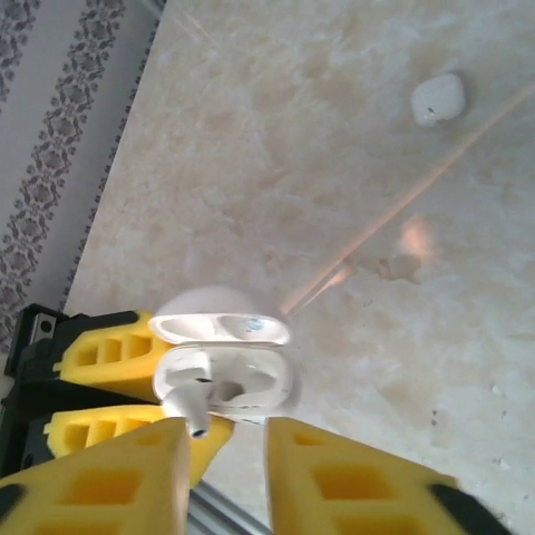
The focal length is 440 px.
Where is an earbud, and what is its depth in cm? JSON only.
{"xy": [186, 401], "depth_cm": 13.1}
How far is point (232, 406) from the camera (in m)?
0.14
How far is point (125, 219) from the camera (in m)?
0.69
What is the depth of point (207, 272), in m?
0.56
